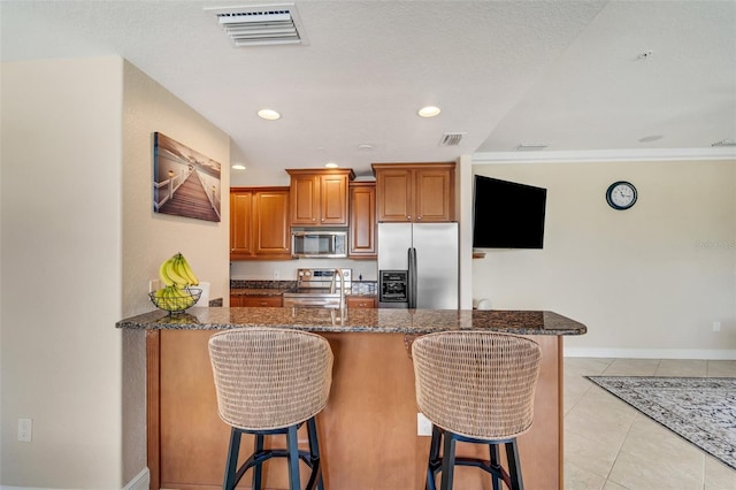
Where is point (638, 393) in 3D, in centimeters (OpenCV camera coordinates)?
(251, 138, 310)

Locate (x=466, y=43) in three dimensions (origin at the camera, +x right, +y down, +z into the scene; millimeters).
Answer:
(466, -956, 1582)

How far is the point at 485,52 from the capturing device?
5.42 ft

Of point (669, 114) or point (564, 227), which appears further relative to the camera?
point (564, 227)

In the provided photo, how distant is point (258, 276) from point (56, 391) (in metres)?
3.27

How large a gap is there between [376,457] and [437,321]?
0.79 metres

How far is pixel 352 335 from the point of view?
1.75 m

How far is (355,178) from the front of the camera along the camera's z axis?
4469 millimetres

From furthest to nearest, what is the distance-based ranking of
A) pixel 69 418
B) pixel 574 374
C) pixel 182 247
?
pixel 574 374, pixel 182 247, pixel 69 418

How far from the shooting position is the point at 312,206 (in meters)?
4.20

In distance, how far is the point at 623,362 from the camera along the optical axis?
3.98 m

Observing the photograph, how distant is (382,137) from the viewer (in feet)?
9.62

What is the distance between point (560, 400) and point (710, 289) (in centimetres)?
406

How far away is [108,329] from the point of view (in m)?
1.68

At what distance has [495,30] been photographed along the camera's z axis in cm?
149

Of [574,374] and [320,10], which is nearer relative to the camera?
[320,10]

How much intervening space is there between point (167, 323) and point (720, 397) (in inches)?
177

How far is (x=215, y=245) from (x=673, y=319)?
17.2 feet

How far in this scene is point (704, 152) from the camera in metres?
4.06

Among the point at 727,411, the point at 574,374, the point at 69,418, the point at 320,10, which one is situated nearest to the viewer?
the point at 320,10

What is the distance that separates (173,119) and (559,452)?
2.87m

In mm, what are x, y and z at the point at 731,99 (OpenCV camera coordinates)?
(2987, -1194, 2742)

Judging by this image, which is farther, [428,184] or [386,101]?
[428,184]
